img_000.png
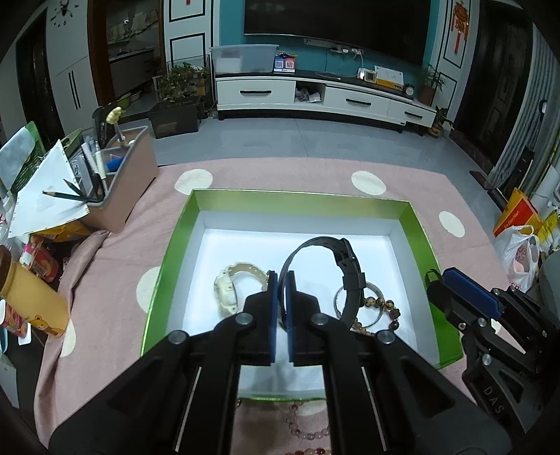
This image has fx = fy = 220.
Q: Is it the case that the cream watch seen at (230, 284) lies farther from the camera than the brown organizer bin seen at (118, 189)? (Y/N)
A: N
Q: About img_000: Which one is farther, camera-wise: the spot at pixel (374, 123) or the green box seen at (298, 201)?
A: spot at pixel (374, 123)
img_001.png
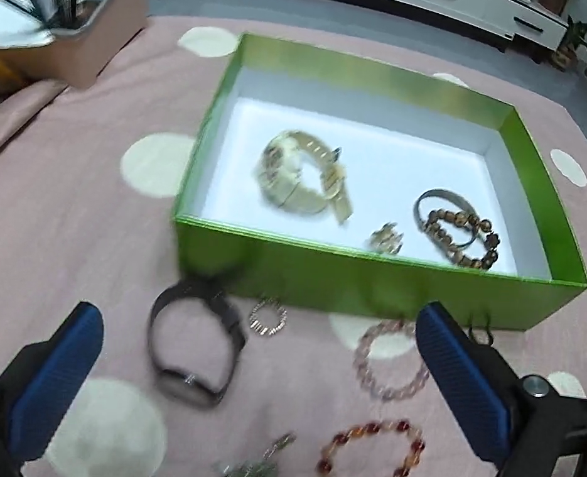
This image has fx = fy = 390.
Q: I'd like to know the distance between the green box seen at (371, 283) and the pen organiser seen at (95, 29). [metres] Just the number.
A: 0.327
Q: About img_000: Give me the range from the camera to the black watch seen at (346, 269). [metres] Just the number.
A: 0.132
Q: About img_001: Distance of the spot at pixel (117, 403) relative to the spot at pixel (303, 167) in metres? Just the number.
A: 0.226
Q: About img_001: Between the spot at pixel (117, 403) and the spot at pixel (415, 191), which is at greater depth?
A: spot at pixel (415, 191)
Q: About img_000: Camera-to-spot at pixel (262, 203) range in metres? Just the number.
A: 0.250
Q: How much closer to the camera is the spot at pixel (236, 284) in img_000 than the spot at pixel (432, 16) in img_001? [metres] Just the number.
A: 1.408
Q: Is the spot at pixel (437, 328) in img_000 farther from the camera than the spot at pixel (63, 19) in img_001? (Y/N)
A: N
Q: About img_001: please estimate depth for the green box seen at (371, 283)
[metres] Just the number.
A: 0.212
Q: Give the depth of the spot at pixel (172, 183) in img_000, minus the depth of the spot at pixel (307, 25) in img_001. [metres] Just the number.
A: -1.056
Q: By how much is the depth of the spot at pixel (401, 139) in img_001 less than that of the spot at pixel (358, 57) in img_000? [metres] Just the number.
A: 1.045
